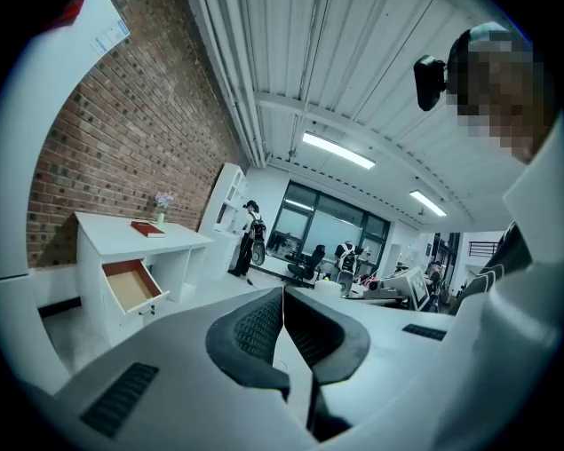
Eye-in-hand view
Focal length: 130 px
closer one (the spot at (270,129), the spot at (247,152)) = spot at (270,129)
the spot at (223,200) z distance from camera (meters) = 2.16
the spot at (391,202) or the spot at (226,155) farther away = spot at (391,202)
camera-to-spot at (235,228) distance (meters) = 3.12
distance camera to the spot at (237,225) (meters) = 3.14
